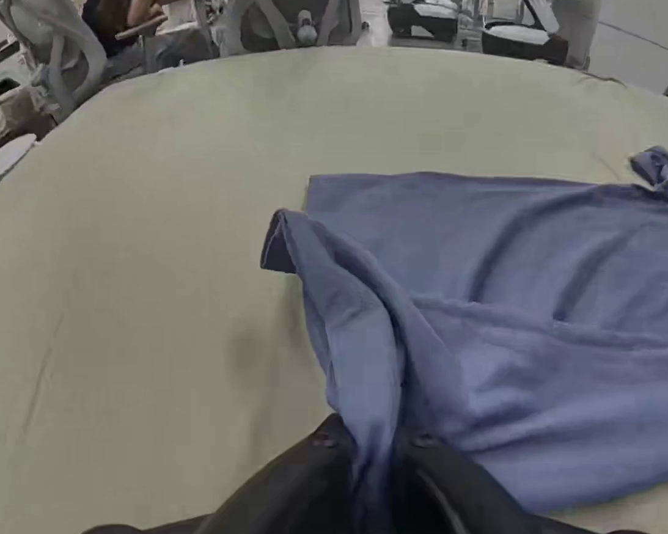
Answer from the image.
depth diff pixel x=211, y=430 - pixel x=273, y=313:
-59 millimetres
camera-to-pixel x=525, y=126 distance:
462 millimetres
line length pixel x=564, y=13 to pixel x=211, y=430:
3896 millimetres
